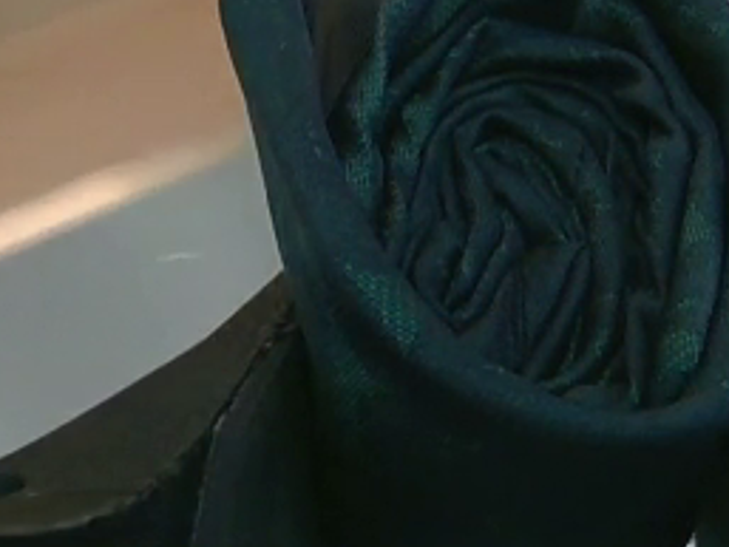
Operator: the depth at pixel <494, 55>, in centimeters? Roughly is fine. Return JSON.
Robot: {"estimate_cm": 12}
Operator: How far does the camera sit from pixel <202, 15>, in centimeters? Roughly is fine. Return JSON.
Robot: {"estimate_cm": 20}
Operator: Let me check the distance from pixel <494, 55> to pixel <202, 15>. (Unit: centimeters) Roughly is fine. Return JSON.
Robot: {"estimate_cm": 10}
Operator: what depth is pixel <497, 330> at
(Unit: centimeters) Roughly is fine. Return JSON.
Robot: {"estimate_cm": 11}
